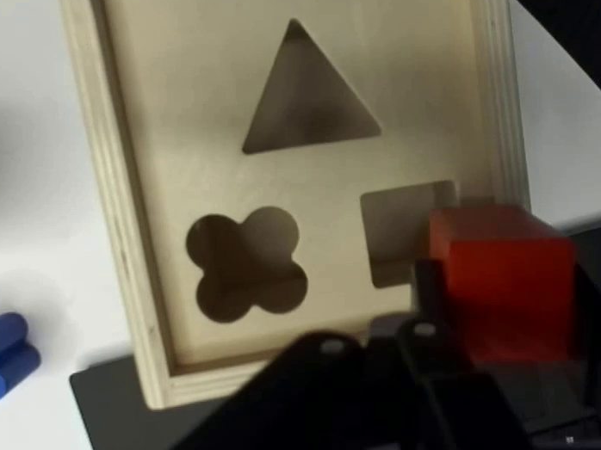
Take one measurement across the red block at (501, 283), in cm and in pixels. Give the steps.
True size: about 3.1 cm
Opposite edges: (445, 285), (575, 282)
Size in the image = sqrt((575 - 445)^2 + (285 - 282)^2) = 130 px
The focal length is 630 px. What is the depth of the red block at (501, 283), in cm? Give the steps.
Depth = focal length * true size / size in the image = 630 * 3.1 / 130 = 15.0 cm
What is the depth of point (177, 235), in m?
0.21
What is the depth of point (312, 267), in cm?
22.0
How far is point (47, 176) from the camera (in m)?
0.33
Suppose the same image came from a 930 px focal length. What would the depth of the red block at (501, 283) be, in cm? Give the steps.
Depth = focal length * true size / size in the image = 930 * 3.1 / 130 = 22.2 cm
